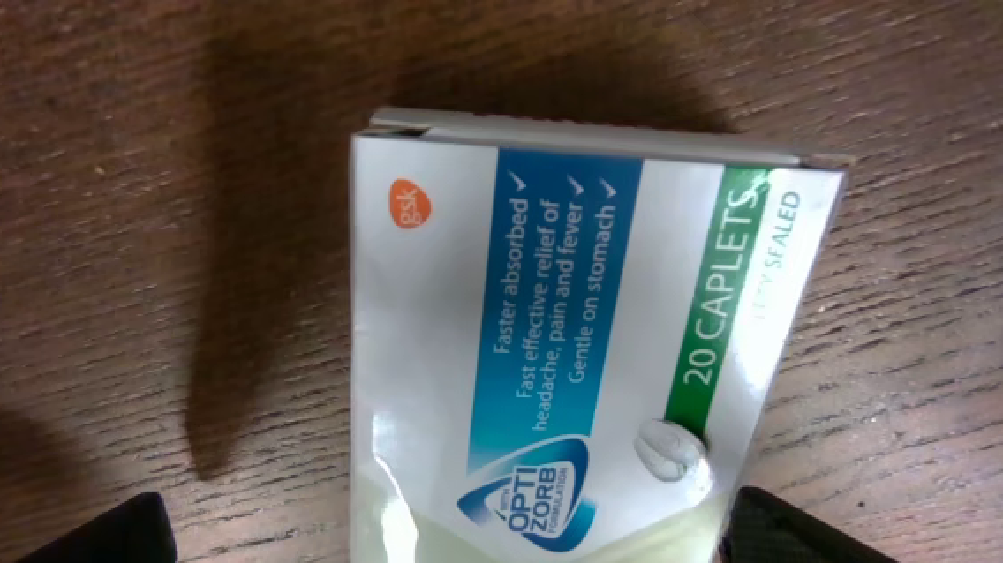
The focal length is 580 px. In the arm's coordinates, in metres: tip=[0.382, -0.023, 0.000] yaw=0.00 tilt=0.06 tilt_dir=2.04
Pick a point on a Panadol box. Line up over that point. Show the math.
Panadol box: pixel (585, 255)
Spot straight below the gripper: (448, 522)
Offset right in the picture ≈ 0.015 m
Offset up in the picture ≈ 0.051 m
Picture right, in the arm's axes = (cos(yaw), sin(yaw)) = (cos(0.00), sin(0.00)) = (1.000, 0.000)
Picture up, in the arm's axes = (-sin(yaw), cos(yaw)) = (0.000, 1.000)
Move = offset right * picture right + offset up * picture up = 0.015 * (1.000, 0.000) + 0.051 * (0.000, 1.000) = (0.015, 0.051) m
Goal = tip + move = (0.382, -0.023) + (0.015, 0.051) = (0.397, 0.028) m
Distance to move = sqrt(0.015^2 + 0.051^2) = 0.053 m
Lined up already (within 0.02 m)? 0.053 >= 0.02, so no
